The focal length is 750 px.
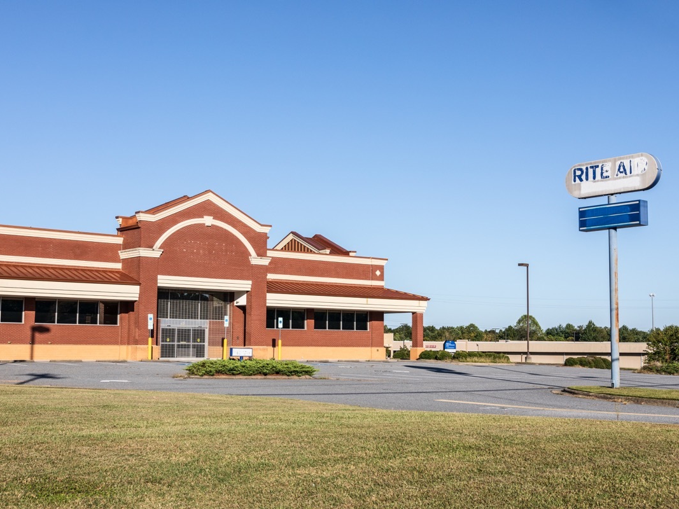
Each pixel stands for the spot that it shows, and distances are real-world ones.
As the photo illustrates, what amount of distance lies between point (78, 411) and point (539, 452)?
751cm

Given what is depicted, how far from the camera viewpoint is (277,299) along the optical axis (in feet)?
158

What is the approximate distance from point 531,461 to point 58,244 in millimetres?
39011

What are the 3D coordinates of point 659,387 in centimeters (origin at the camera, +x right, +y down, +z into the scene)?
(1045, 435, 2448)

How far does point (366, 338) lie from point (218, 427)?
4389 centimetres

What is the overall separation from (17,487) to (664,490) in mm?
5570

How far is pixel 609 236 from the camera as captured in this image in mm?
23877

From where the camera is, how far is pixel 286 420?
1128 centimetres

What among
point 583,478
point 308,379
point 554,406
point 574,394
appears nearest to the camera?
point 583,478

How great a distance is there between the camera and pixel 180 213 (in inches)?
1749

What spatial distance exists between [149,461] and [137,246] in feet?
122

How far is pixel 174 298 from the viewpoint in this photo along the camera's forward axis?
149 ft

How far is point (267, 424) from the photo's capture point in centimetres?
1071

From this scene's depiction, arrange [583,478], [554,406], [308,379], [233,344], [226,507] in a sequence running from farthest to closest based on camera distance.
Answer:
[233,344]
[308,379]
[554,406]
[583,478]
[226,507]

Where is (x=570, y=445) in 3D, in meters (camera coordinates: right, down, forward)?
(2.76, 2.28, 8.96)

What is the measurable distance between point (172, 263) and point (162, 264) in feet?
1.90

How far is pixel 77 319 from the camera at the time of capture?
4154 cm

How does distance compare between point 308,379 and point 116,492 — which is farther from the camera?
point 308,379

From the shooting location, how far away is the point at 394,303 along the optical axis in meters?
53.5

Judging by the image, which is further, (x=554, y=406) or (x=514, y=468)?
(x=554, y=406)

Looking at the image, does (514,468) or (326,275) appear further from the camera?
(326,275)

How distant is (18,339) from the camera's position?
3934 cm

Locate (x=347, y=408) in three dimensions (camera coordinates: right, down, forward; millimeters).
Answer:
(150, 3036, 14782)
